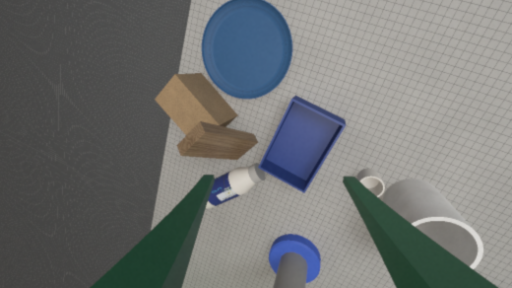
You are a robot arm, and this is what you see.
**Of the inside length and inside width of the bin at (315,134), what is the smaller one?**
2.9 inches

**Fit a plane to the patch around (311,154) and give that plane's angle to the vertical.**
90 deg

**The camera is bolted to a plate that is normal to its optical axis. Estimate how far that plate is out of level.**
25 deg

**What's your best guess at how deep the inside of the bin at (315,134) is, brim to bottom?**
1.4 inches

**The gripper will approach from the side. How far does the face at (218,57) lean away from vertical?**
89 deg

